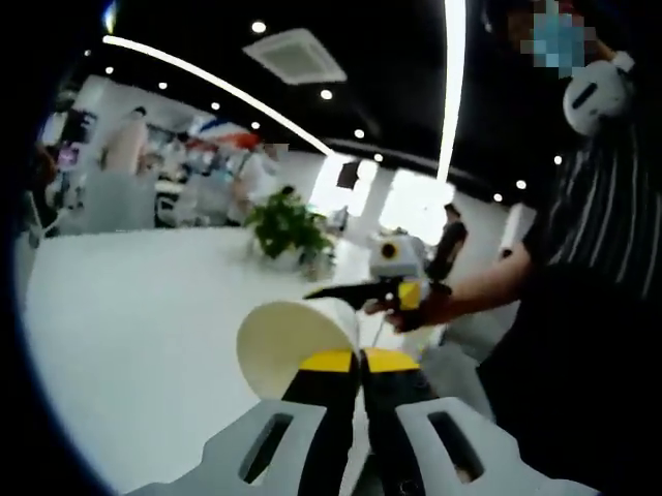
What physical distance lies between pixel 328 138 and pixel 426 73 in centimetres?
349.3

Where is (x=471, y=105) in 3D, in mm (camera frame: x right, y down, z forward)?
(1499, -1912, 2065)

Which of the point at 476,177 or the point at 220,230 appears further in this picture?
the point at 476,177

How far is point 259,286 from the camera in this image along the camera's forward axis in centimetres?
68.8

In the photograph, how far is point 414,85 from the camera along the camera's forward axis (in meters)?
2.120

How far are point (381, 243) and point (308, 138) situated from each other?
5295mm

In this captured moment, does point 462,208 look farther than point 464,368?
Yes

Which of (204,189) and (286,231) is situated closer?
(286,231)

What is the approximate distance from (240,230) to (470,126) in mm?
3277

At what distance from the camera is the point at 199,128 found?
134.86 inches

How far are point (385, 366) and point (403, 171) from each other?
5.776 metres

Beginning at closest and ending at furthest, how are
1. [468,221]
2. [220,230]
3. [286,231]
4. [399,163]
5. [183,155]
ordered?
[286,231], [220,230], [183,155], [468,221], [399,163]

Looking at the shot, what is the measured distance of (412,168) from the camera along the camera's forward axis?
5221mm

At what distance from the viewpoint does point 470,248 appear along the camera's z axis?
4.823 m

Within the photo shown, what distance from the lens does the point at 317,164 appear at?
227.21 inches

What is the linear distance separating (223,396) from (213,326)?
203 mm

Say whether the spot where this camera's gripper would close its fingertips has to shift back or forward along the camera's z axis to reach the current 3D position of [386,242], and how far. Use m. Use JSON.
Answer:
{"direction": "forward", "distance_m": 0.206}

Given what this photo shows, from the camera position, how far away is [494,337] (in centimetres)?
123.2

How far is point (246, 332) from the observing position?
0.336 ft

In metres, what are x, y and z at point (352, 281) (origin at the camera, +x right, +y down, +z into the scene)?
(-0.011, 0.131, 1.057)

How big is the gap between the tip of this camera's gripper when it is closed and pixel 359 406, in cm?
32.4

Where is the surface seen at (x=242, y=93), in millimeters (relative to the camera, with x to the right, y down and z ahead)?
(-1883, -2704, 2602)

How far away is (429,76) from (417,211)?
354.0cm

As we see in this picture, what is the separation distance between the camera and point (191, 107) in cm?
300.7

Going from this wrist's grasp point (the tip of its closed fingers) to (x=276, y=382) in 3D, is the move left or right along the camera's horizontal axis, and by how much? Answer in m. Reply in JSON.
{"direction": "left", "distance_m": 0.041}

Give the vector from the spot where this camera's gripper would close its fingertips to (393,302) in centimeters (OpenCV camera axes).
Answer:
(6.2, 2.2, 20.3)

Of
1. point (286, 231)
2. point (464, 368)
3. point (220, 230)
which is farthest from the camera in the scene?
point (220, 230)
